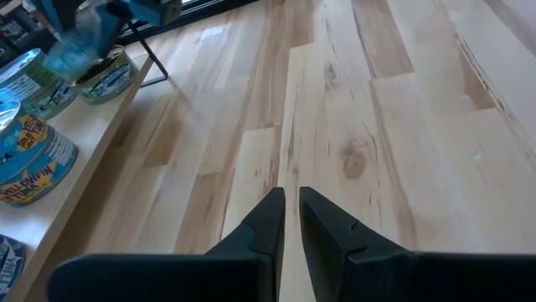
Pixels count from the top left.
> What forward advance puts the fingertips level with the blue-labelled tin at (28, 185), in centimetres?
~12.8cm
> What's the lateral misalignment of the blue-labelled tin at (28, 185) relative to the jaws, in centimetres?
23.6cm left
